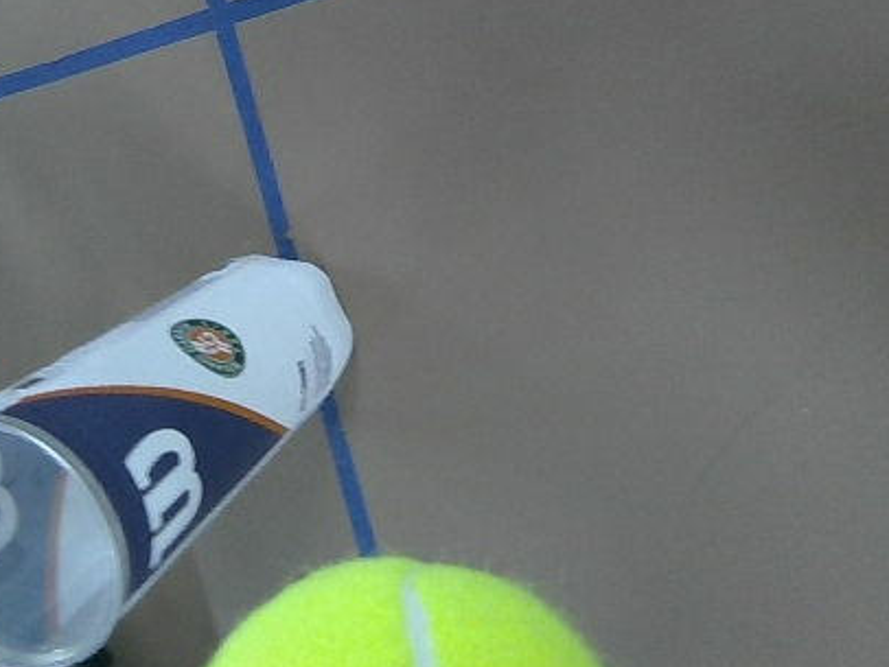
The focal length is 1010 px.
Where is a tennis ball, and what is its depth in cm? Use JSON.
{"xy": [384, 650], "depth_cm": 13.6}
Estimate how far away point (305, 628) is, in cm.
14.1
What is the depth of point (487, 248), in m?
0.428
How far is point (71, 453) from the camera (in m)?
0.275
